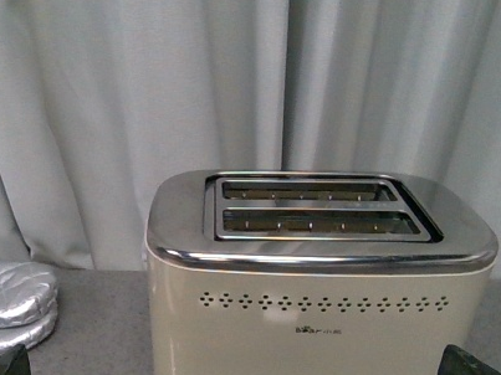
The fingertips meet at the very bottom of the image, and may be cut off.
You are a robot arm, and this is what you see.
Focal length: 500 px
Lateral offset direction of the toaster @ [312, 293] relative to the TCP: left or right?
Right.
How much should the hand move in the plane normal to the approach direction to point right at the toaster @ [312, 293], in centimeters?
7.6 centimeters right / 12.2 centimeters down.
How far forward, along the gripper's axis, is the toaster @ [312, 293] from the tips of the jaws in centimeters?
19.3 centimeters.
